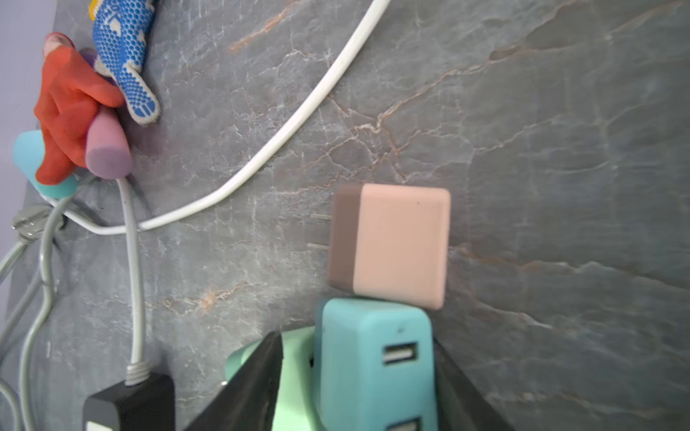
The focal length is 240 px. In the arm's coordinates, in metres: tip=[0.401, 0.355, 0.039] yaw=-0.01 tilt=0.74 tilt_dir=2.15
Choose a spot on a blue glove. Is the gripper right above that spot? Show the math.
Blue glove: at (123, 17)
Spot straight below the gripper: (345, 346)
Offset right in the picture ≈ -0.217 m
Offset up in the picture ≈ 0.222 m
Picture right, in the arm's axes = (cos(yaw), sin(yaw)) = (cos(-0.01), sin(-0.01)) = (1.000, -0.010)
Picture up, in the arm's axes = (-sin(yaw), cos(yaw)) = (0.010, 1.000)
Move = offset right × picture right + offset up × picture up = -0.217 × (1.000, -0.010) + 0.222 × (0.010, 1.000) = (-0.215, 0.224) m
Target = tip + move = (0.401, 0.355) + (-0.215, 0.224) = (0.186, 0.579) m
Distance to move = √((-0.215)² + 0.224²) = 0.310 m
Lined up (within 0.02 m)? 0.310 ≥ 0.02, so no
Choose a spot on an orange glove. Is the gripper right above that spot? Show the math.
Orange glove: at (75, 88)
Spot straight below the gripper: (345, 346)
Offset right in the picture ≈ -0.274 m
Offset up in the picture ≈ 0.169 m
Picture right, in the arm's axes = (cos(yaw), sin(yaw)) = (cos(-0.01), sin(-0.01)) = (1.000, -0.010)
Picture up, in the arm's axes = (-sin(yaw), cos(yaw)) = (0.010, 1.000)
Move = offset right × picture right + offset up × picture up = -0.274 × (1.000, -0.010) + 0.169 × (0.010, 1.000) = (-0.272, 0.172) m
Target = tip + move = (0.401, 0.355) + (-0.272, 0.172) = (0.129, 0.527) m
Distance to move = √((-0.272)² + 0.172²) = 0.322 m
Lined up (within 0.02 m)? 0.322 ≥ 0.02, so no
